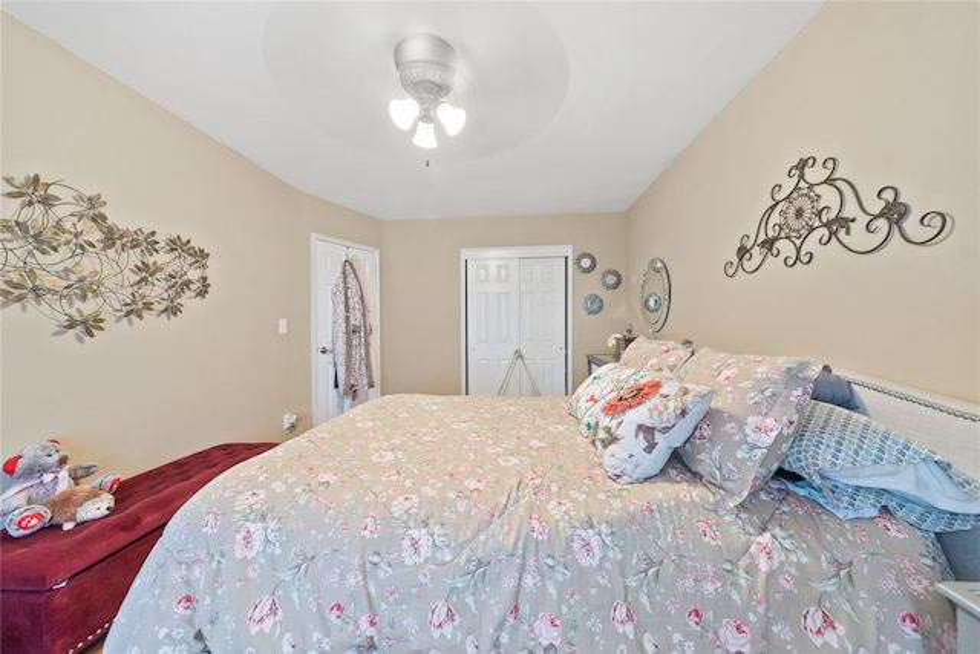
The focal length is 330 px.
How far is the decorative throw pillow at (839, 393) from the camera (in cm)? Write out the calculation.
Edges: (811, 397), (868, 414)
Actual span ≈ 18.8 cm
Span in the image = √((868 - 811)² + (414 - 397)²) = 59 px
Depth = focal length · actual span / span in the image = 330 · 18.8 / 59 = 105.2 cm
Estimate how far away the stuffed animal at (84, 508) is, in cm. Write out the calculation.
Edges: (50, 520), (114, 497)
Actual span ≈ 26.2 cm
Span in the image = √((114 - 50)² + (520 - 497)²) = 68 px
Depth = focal length · actual span / span in the image = 330 · 26.2 / 68 = 127.1 cm
